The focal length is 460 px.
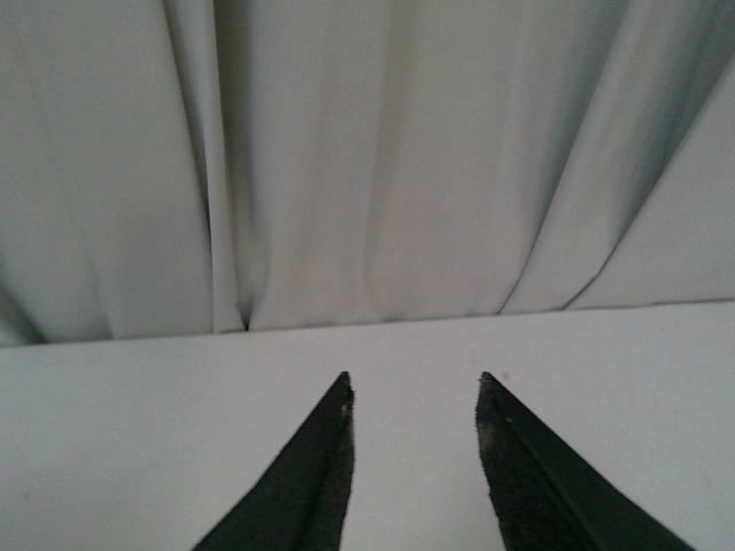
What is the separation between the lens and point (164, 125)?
1.083 ft

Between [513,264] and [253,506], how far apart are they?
1.472 ft

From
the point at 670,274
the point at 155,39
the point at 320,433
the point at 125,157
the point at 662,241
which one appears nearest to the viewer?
the point at 320,433

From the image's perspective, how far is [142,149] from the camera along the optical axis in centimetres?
33.9

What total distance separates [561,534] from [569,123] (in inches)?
15.54

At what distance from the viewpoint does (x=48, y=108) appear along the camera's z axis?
320 mm

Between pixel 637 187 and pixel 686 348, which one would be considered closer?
pixel 637 187

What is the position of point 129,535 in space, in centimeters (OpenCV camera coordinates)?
(-15.9, 17.0, 30.2)

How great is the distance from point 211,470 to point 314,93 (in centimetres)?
29.2

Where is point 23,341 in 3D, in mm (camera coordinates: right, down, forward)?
(-352, 62, 462)

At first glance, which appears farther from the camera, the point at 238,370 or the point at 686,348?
the point at 686,348

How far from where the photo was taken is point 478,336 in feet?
1.626

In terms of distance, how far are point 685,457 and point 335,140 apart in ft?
1.247

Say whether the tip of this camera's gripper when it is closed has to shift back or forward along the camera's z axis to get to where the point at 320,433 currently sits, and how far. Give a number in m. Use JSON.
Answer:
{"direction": "back", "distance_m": 0.023}

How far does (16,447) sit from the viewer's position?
1.181 feet

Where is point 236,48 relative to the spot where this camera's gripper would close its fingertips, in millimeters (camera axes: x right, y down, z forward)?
(-99, -183, 212)

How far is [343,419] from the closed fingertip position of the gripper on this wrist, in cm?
2.2

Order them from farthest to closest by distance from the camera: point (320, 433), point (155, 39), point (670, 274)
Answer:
point (670, 274)
point (155, 39)
point (320, 433)

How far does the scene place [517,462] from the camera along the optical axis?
76 millimetres

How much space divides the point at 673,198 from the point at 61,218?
543 millimetres

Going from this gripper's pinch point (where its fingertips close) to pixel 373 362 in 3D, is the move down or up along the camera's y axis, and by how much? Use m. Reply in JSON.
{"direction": "down", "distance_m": 0.058}

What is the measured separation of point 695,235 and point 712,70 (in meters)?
0.169

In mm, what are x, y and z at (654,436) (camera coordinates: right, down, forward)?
(244, 133, 386)

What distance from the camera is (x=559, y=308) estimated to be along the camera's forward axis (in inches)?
21.18

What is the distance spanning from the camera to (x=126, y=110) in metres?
0.322

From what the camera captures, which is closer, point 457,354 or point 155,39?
point 155,39

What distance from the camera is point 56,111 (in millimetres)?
321
